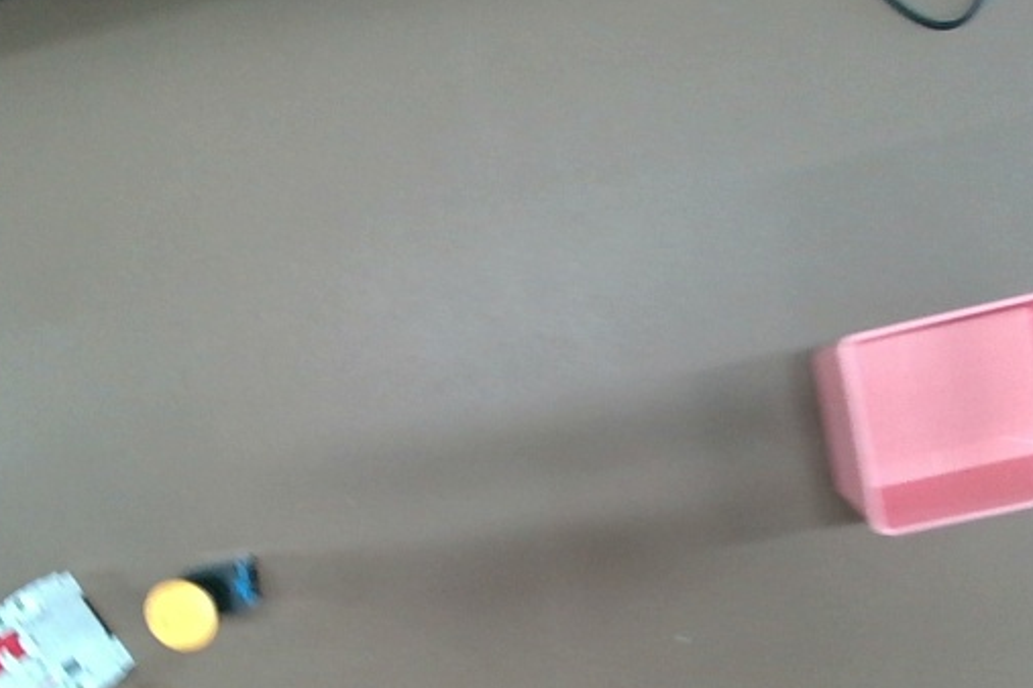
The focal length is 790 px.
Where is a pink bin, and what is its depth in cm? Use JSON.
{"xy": [995, 408], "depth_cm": 47.4}
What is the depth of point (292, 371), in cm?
50.2
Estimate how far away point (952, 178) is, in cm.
46.2
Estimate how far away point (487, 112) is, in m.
0.47
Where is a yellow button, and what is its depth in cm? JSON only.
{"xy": [180, 611], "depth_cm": 44.1}
